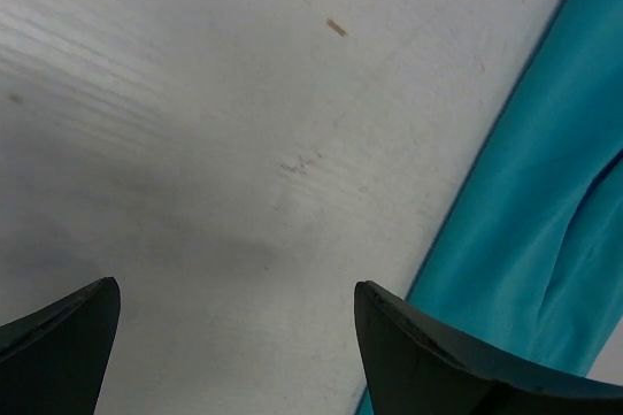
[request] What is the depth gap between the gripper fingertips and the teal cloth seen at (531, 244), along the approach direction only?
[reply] The gripper's remaining advance to be level with the teal cloth seen at (531, 244) is 7.0 cm.
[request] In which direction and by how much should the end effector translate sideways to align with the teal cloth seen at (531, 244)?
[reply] The lateral move that lines the hand up with the teal cloth seen at (531, 244) is 15.3 cm to the right.
